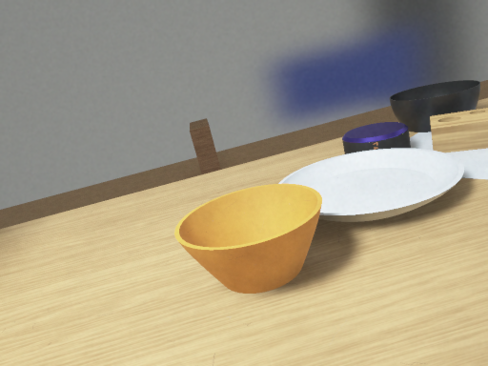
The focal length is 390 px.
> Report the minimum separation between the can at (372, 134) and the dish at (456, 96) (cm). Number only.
5
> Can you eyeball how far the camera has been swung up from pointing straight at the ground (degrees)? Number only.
73
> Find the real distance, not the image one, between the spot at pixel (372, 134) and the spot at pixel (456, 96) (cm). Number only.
14
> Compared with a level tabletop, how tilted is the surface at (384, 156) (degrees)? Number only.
39
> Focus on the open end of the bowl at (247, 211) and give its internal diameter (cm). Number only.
11
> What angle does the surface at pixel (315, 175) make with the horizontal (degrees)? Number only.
34
